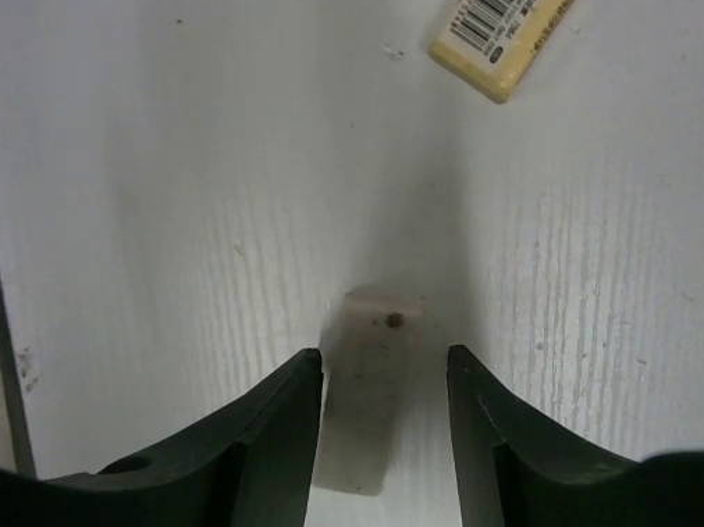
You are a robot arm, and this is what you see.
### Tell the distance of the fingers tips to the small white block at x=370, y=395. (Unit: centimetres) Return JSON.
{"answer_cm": 1.0}

